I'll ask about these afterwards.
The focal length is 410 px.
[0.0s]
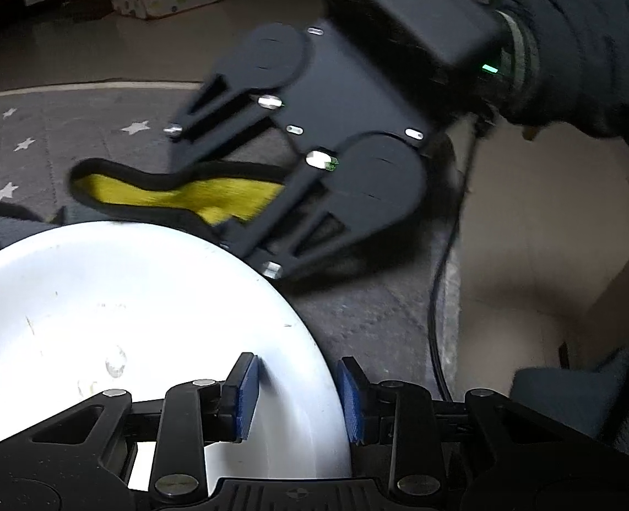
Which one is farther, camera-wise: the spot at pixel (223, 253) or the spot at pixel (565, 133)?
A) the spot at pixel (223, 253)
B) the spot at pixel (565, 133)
B)
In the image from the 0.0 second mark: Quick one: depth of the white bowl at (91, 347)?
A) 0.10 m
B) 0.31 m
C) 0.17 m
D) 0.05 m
C)
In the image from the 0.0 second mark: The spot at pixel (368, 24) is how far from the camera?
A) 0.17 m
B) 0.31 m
A)
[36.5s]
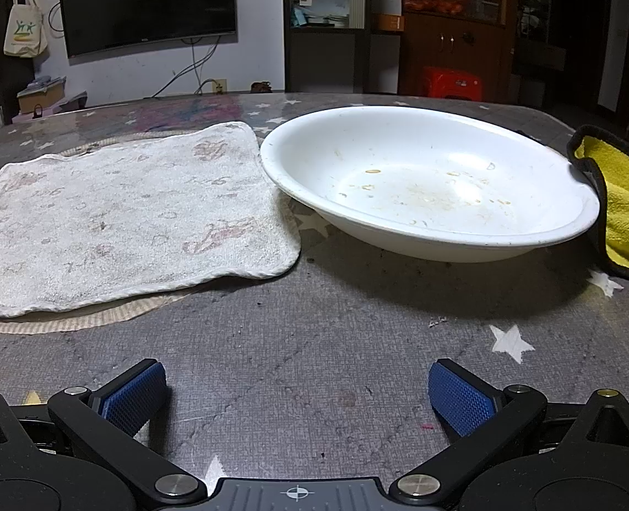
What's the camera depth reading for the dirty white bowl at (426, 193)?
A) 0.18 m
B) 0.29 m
B)
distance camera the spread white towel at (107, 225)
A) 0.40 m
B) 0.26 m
B)
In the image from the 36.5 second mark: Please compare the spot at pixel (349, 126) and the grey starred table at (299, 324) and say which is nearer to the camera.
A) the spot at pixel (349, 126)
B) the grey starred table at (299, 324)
B)
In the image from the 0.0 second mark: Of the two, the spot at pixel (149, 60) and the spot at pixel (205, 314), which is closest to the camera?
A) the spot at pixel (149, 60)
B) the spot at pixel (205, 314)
B)
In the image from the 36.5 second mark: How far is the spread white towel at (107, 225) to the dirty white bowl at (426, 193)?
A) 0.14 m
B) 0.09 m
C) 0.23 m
C)
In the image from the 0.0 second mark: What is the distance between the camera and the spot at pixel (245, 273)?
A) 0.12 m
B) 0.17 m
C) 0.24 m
B)
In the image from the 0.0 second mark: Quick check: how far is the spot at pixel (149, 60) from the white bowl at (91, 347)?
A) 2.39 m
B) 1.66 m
A)
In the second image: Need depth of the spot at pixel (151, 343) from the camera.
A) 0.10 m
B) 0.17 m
B)
